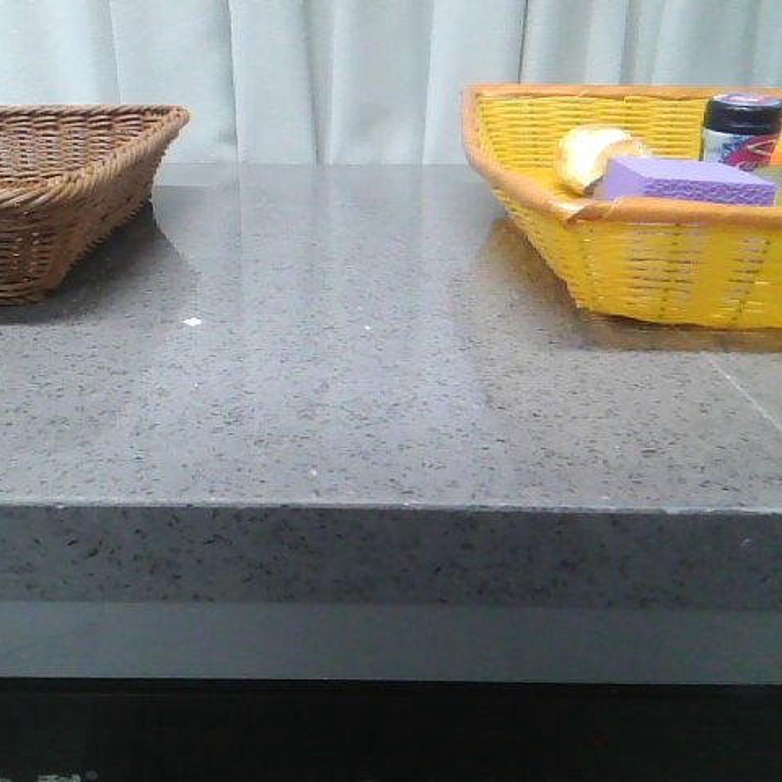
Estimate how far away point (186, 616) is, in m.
0.291
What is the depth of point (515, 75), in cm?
79.6
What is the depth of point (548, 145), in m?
0.671
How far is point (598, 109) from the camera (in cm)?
66.9
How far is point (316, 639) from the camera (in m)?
0.295
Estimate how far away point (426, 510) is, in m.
0.251
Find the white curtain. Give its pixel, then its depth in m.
(256, 82), 0.798 m
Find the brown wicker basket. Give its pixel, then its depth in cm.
(96, 165), 66.9 cm
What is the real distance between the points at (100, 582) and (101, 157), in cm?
49.5
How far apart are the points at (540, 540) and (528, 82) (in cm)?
66.6
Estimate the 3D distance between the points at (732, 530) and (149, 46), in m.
0.729
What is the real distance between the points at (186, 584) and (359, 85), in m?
0.657
